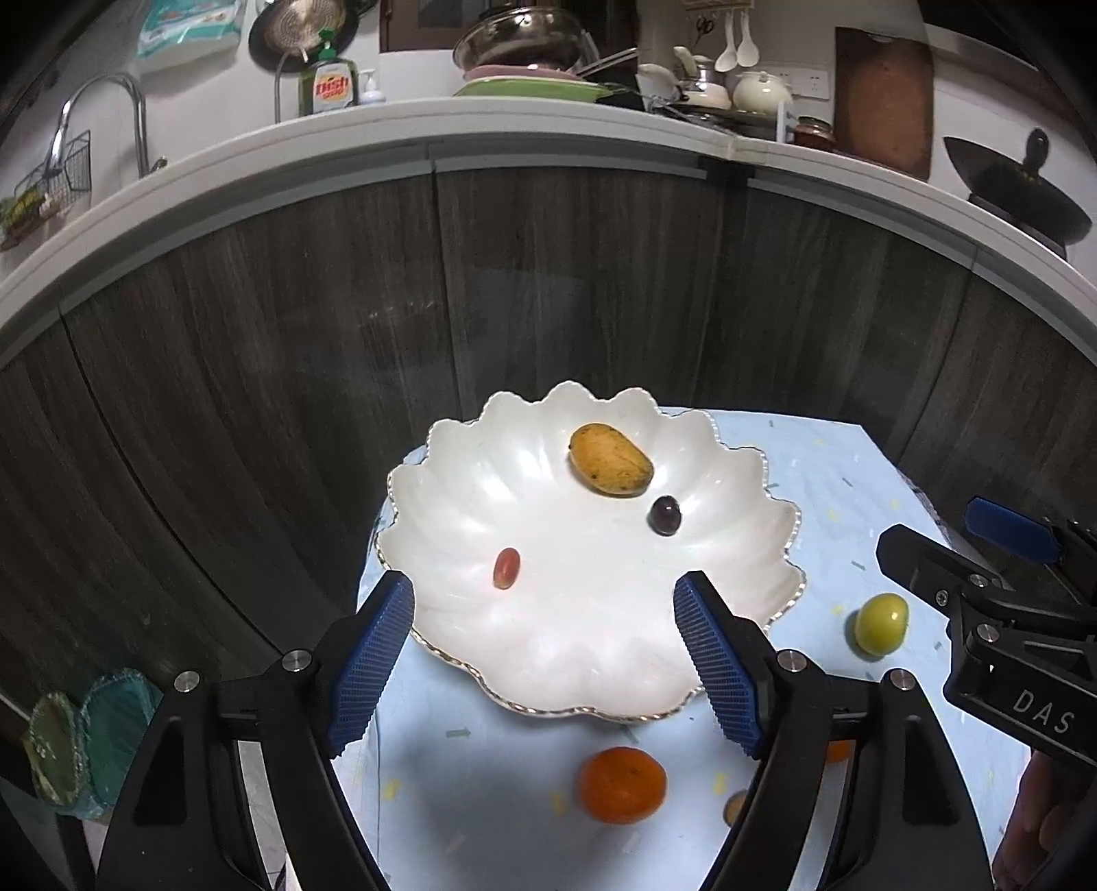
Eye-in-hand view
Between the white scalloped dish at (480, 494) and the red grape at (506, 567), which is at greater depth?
That would be the white scalloped dish.
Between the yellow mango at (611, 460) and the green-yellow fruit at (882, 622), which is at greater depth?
That would be the yellow mango.
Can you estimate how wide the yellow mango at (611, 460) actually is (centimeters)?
5.2cm
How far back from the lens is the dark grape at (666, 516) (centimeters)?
Estimated at 31.4cm.
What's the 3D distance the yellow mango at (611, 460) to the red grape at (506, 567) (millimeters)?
Roughly 122mm.
